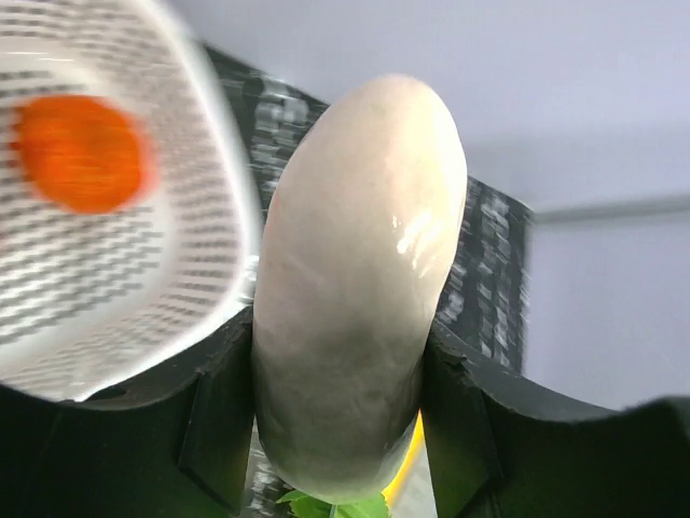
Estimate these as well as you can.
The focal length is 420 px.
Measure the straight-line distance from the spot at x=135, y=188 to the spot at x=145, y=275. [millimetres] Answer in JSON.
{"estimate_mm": 81}

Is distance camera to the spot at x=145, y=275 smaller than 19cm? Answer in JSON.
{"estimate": false}

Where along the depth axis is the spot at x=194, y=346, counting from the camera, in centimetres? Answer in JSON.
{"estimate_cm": 10.3}

